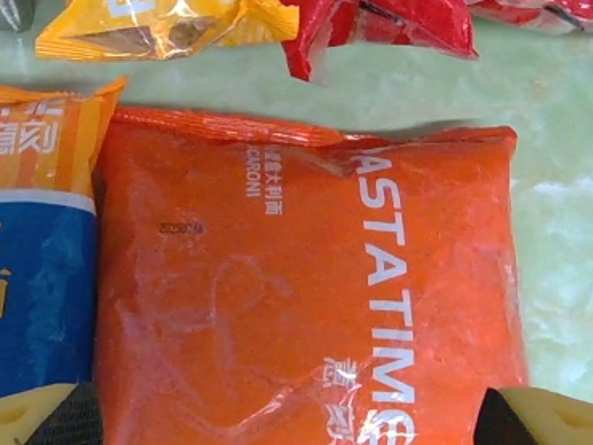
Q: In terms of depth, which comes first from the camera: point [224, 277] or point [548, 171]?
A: point [224, 277]
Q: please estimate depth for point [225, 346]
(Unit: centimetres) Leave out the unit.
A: 20.9
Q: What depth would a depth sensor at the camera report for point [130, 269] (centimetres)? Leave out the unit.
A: 22.2
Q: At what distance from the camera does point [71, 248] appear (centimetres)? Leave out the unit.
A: 21.6
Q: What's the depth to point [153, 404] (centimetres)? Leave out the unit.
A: 20.3
